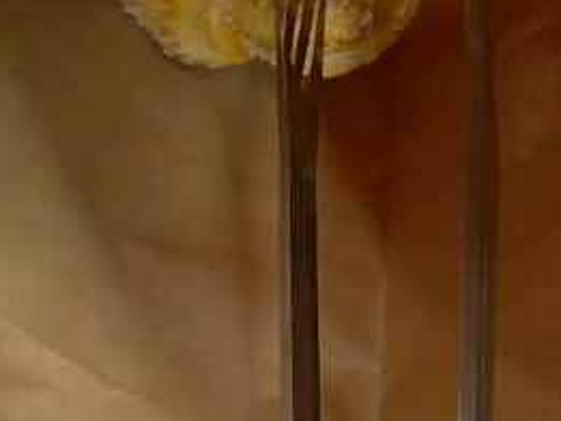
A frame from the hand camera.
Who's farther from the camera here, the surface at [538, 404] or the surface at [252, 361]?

The surface at [252, 361]

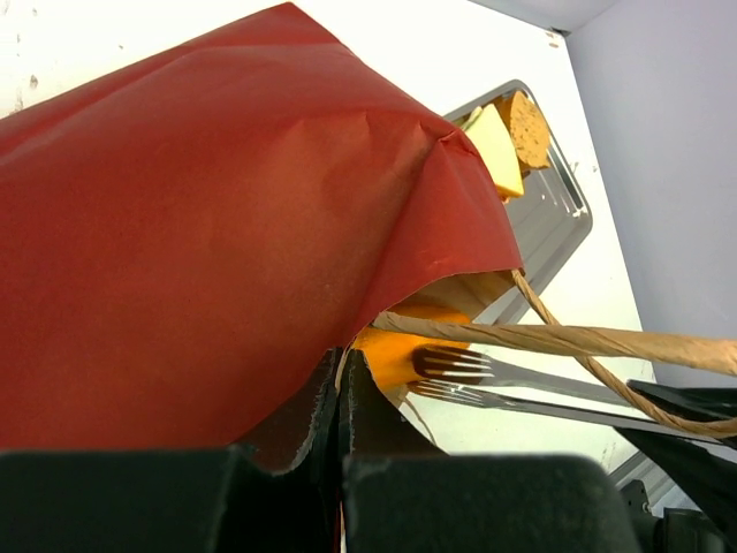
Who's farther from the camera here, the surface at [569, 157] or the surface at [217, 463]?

The surface at [569, 157]

